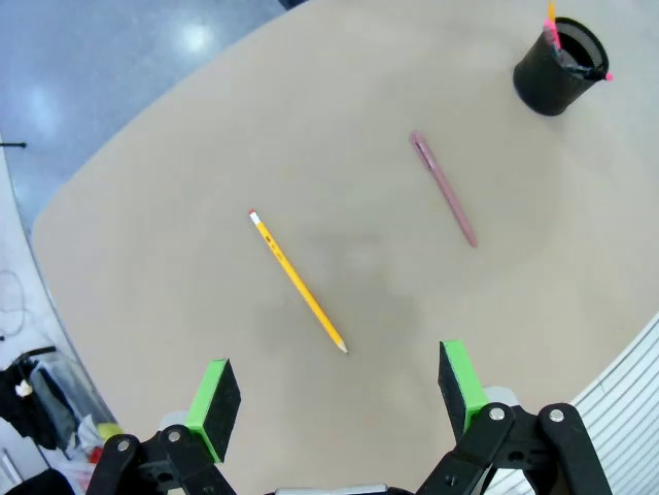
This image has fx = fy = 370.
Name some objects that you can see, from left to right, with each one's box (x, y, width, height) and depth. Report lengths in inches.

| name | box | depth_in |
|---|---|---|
| yellow pencil | [249, 209, 99, 145] | 15.4 |
| pink pen | [410, 131, 68, 117] | 15.4 |
| black pen holder | [513, 18, 96, 98] | 12.7 |
| pink pen | [544, 19, 17, 31] | 10.8 |

